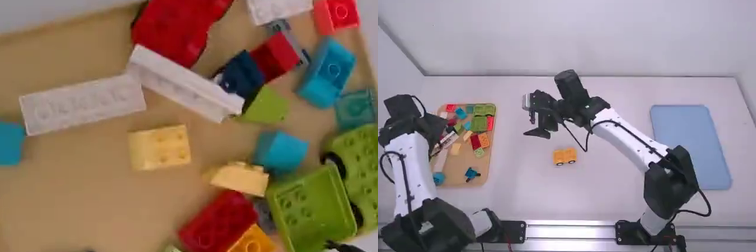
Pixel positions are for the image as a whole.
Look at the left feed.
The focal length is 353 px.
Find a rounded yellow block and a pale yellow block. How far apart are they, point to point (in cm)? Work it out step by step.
Rounded yellow block: pixel (237, 178), depth ≈ 28.7 cm
Pale yellow block: pixel (161, 147), depth ≈ 28.7 cm
Difference in the image plane ≈ 6.7 cm
Depth difference = 28.7 − 28.7 = 0.0 cm
Distance = √(difference in the image plane² + depth difference²) = √(6.7² + 0.0²) = 6.7 cm
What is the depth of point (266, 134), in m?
0.314
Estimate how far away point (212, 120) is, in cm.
31.6
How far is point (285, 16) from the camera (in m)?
0.326
